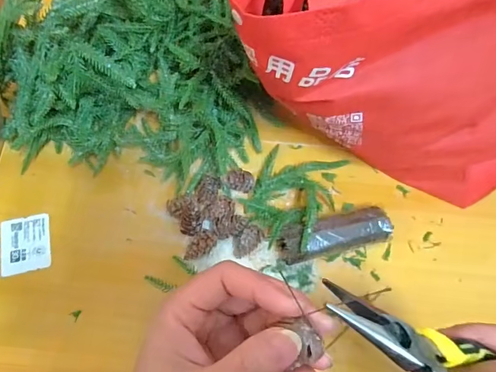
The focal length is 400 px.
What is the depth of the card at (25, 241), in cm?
40.3
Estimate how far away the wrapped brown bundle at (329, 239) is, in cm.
38.5
